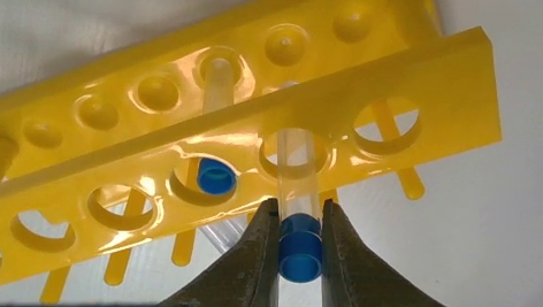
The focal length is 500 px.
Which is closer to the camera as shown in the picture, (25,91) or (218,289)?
(218,289)

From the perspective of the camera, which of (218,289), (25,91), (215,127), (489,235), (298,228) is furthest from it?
(489,235)

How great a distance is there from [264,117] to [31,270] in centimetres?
10.9

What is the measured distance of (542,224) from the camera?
318 mm

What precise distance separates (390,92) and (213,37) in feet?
0.329

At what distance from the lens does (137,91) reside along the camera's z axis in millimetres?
235

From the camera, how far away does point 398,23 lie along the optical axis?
0.645 feet

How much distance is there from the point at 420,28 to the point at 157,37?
0.119 metres

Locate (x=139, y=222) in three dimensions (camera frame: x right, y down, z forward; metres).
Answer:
(-0.046, 0.024, 0.177)

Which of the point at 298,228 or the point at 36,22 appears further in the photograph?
the point at 36,22

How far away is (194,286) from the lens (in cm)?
8.7

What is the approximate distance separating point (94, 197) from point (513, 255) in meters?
0.288

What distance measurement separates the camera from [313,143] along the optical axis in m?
0.154

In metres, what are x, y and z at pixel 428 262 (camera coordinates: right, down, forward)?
(0.110, 0.076, 0.338)

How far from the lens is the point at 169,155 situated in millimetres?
160

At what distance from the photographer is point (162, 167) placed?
162mm

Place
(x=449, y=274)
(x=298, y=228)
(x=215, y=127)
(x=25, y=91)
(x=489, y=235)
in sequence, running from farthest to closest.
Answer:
(x=449, y=274)
(x=489, y=235)
(x=25, y=91)
(x=215, y=127)
(x=298, y=228)

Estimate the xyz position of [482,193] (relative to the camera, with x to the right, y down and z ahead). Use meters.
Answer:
(0.131, 0.025, 0.299)

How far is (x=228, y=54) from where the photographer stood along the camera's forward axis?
22.2cm

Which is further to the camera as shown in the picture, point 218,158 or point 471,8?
point 471,8

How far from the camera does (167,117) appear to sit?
0.240 m

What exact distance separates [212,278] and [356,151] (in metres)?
0.079

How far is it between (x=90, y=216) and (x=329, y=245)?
10.1cm
